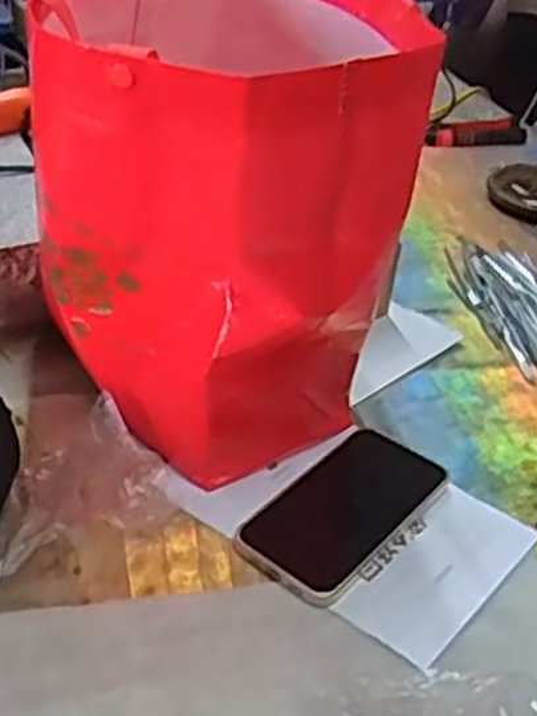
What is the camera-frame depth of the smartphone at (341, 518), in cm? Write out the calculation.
Edges: (273, 578), (407, 447)
Physical span across the view: about 12.0 cm
Apparent span = sqrt((407 - 273)^2 + (578 - 447)^2) = 187 px
Focal length: about 900 px
Distance = focal length * physical span / apparent span = 900 * 12.0 / 187 = 57.8 cm
